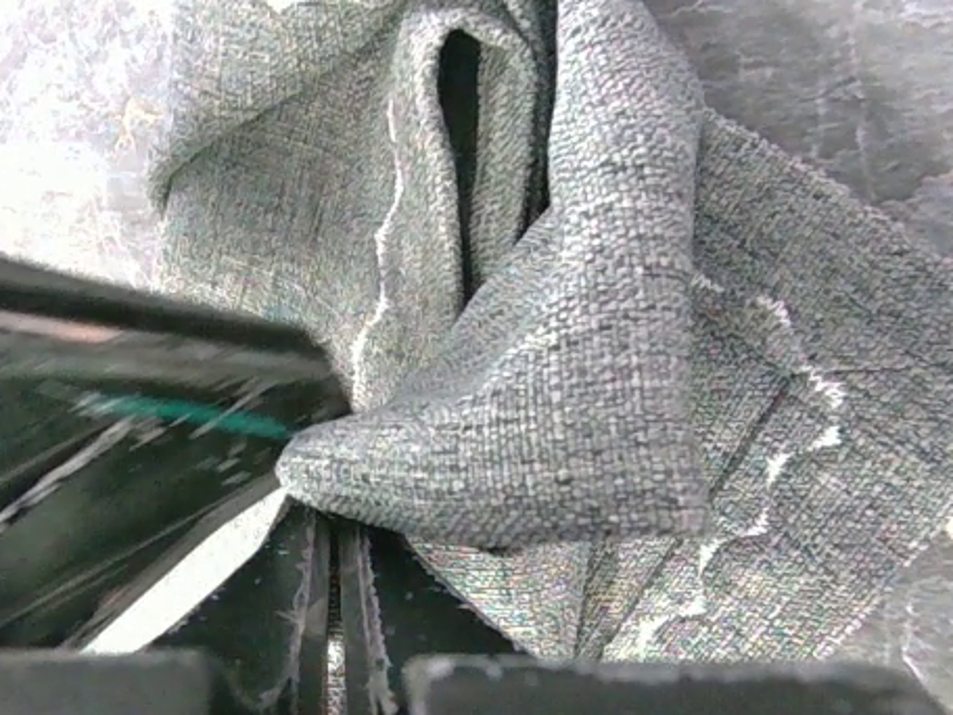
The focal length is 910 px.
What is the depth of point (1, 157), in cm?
26.4
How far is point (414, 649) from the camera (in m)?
0.079
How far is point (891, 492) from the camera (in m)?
0.125
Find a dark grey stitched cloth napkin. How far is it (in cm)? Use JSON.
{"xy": [780, 408], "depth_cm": 13.2}
